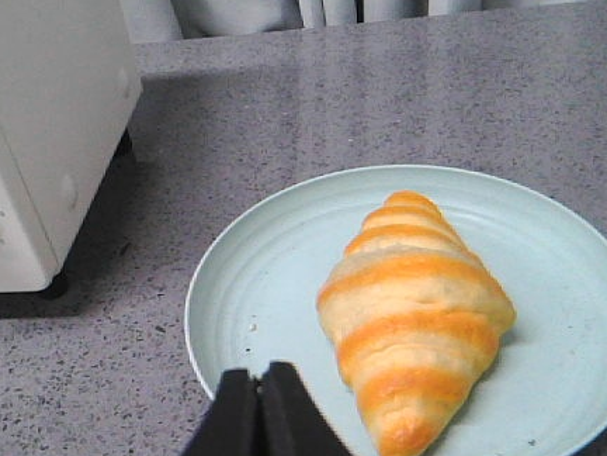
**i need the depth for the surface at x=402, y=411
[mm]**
Depth: 265 millimeters.

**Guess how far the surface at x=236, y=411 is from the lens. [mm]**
I'd estimate 95 millimeters.

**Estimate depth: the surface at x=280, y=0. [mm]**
Roughly 633 millimeters.

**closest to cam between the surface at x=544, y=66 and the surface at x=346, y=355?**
The surface at x=346, y=355.

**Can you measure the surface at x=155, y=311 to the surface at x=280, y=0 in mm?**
~377 millimeters

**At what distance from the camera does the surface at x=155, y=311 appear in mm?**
358 millimeters or so.

